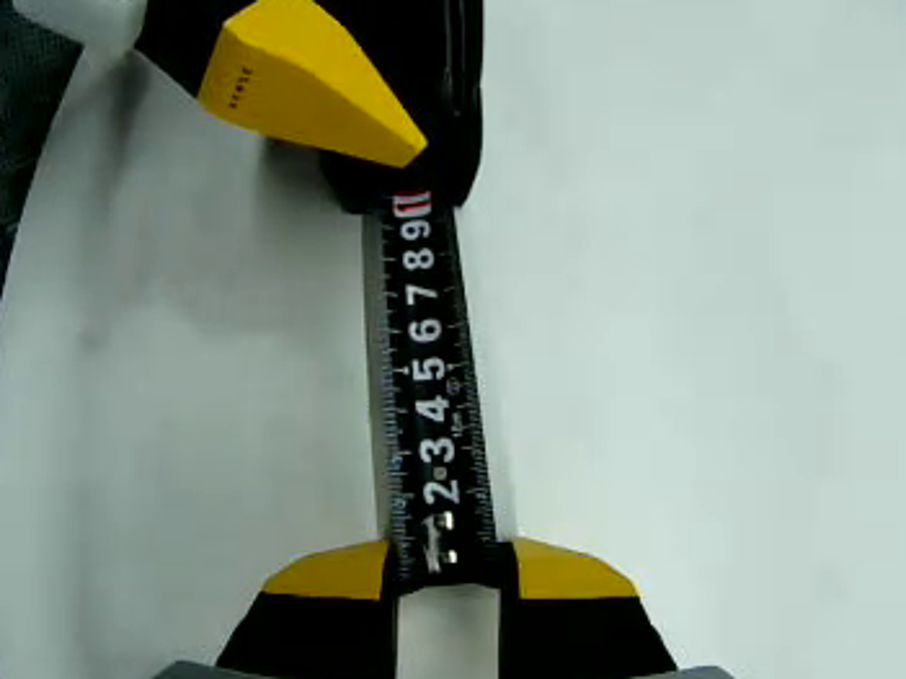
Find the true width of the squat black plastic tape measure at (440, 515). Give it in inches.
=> 0.9 inches
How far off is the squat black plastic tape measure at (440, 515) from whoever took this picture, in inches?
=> 4.3 inches
